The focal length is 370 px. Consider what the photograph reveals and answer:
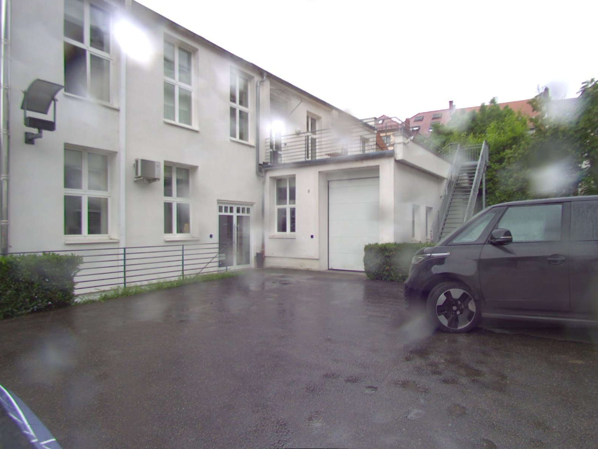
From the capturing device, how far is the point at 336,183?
14212 millimetres

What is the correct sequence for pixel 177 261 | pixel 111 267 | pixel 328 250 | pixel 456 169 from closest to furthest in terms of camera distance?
pixel 111 267
pixel 177 261
pixel 328 250
pixel 456 169

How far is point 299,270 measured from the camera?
14336 mm

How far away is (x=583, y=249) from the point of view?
177 inches

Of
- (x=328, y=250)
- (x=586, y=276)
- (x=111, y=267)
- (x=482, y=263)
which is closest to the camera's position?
(x=586, y=276)

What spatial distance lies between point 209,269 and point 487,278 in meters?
9.92

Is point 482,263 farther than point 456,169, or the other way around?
point 456,169

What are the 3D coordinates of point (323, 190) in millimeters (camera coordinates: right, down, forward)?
(912, -1259, 14052)

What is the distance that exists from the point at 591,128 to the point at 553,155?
1587 millimetres

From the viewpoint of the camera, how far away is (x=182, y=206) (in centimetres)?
1431

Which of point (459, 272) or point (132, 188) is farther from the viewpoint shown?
point (132, 188)

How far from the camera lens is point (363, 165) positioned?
41.9 feet

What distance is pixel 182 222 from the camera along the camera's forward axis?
14.3m

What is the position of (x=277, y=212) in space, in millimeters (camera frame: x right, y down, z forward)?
(-861, -475, 15464)

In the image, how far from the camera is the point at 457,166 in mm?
17849

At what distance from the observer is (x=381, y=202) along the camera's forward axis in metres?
12.3

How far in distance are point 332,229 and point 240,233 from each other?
13.6 feet

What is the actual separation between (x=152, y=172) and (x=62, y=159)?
224 cm

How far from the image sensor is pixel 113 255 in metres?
10.4

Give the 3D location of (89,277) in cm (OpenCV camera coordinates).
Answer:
(-536, 132, 980)

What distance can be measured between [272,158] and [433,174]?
6.98 m

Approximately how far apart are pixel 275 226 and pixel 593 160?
13.8 meters

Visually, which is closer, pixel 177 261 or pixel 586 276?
pixel 586 276
